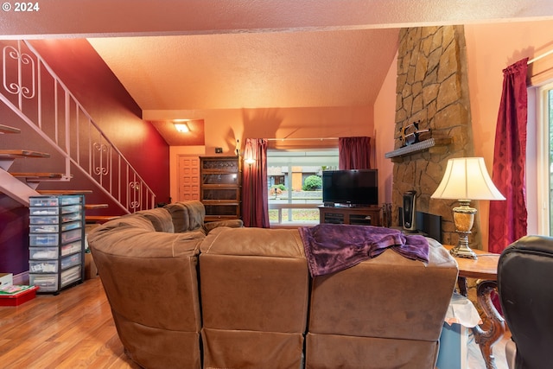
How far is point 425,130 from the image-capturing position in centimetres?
279

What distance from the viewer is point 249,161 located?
16.4 feet

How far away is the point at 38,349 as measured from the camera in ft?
5.58

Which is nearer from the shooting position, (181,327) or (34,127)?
(181,327)

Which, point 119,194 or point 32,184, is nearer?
point 32,184

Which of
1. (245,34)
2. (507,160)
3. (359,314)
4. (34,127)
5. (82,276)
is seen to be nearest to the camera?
(359,314)

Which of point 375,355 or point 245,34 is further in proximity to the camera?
point 245,34

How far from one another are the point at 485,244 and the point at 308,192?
3.58m

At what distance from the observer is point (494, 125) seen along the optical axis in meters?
2.21

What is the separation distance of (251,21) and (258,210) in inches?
147

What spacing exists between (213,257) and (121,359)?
3.68ft

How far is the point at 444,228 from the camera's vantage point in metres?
2.55

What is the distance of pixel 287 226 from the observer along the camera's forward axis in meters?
5.44

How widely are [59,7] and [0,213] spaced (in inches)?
91.5

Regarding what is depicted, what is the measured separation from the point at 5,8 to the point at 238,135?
145 inches

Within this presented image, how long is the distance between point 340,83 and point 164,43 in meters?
3.10

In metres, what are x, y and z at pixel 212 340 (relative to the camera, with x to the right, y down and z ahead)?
(-0.34, 0.83, 1.30)

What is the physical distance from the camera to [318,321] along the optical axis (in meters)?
1.23

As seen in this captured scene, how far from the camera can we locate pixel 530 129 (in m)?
1.95

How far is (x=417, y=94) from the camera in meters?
3.23

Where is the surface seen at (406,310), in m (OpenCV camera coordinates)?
(0.62, 0.61, 1.17)

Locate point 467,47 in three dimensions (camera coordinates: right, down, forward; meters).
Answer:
(1.94, -1.39, 2.49)

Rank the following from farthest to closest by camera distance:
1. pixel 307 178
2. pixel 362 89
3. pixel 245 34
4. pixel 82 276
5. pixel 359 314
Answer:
pixel 307 178 > pixel 362 89 > pixel 245 34 > pixel 82 276 > pixel 359 314
